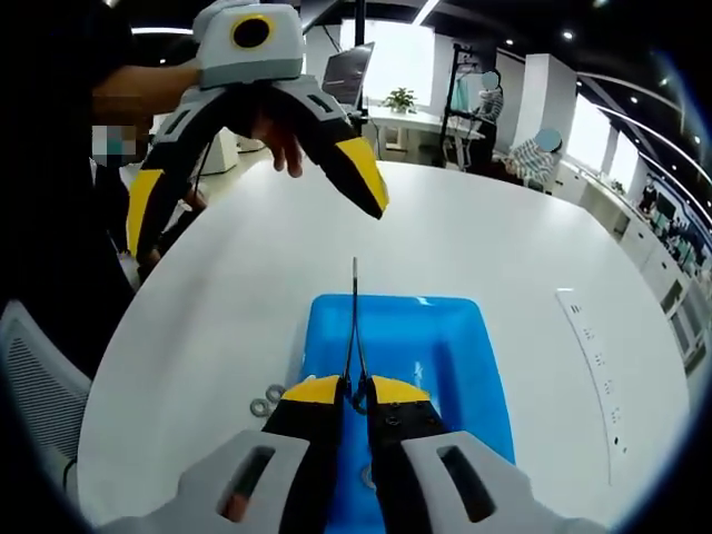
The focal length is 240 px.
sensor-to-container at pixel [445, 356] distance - 178 mm
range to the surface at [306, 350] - 134 mm
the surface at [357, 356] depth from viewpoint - 181 mm
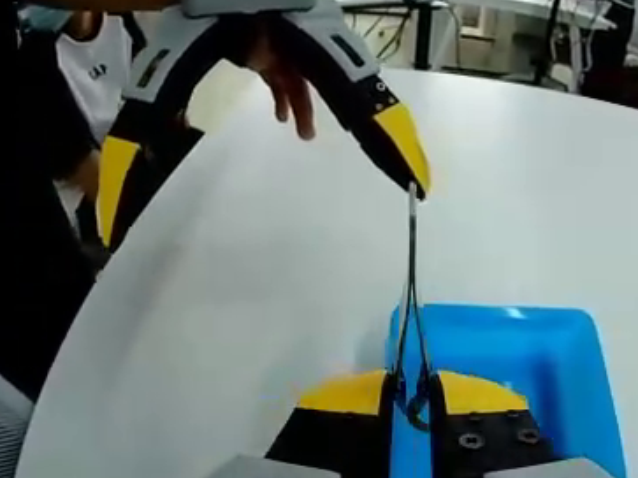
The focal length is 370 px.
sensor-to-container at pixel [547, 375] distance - 198 mm
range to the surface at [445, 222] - 317 mm
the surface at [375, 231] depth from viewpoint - 317 mm
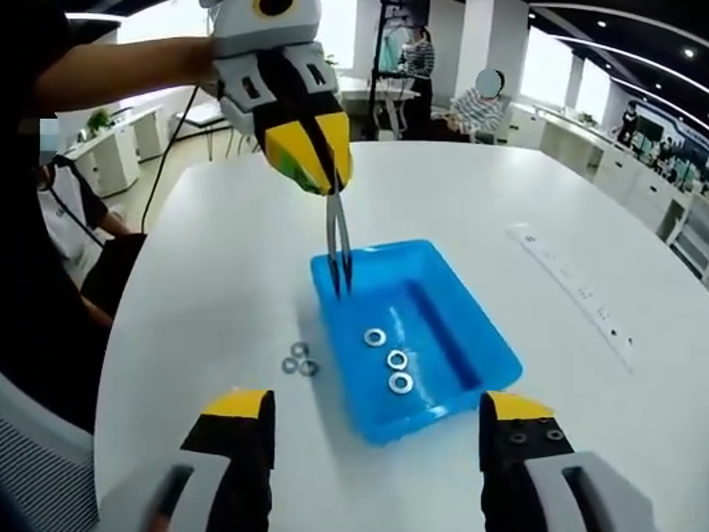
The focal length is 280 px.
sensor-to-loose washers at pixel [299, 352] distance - 241 mm
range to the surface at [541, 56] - 2951 mm
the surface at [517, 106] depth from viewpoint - 2547 mm
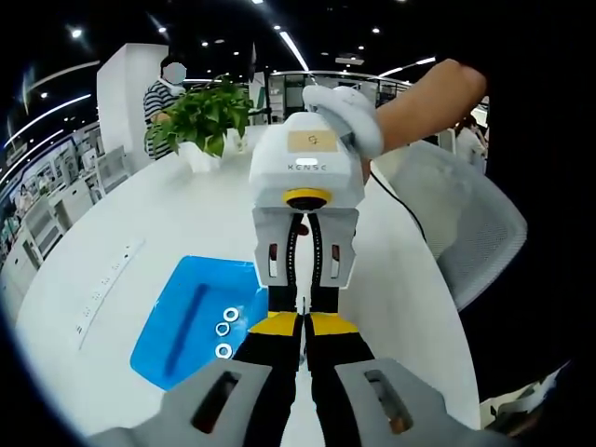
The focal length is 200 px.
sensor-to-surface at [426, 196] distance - 383 mm
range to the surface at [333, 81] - 4717 mm
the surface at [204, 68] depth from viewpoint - 3342 mm
